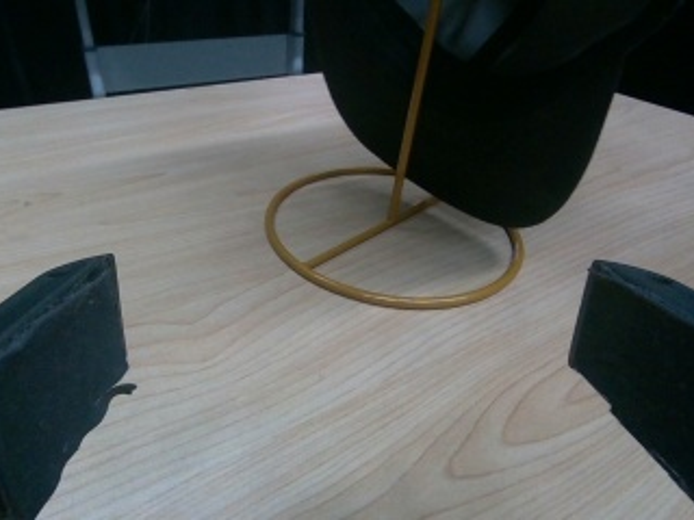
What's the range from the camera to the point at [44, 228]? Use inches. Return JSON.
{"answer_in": 10.6}

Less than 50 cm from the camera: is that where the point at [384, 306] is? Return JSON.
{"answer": true}

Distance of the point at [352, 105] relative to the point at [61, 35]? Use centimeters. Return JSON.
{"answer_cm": 152.4}

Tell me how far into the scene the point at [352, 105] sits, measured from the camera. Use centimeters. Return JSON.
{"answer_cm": 29.6}

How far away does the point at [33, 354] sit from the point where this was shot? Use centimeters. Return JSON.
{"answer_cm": 6.0}

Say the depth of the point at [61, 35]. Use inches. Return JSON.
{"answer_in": 54.3}

